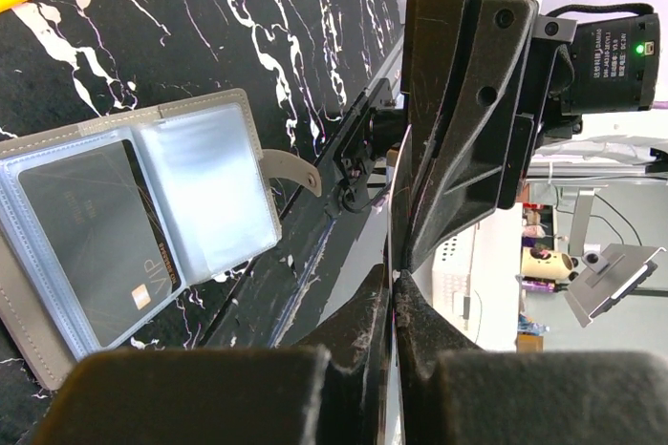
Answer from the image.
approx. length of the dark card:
83 millimeters.
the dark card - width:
50 millimeters.
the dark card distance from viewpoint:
179 millimeters.
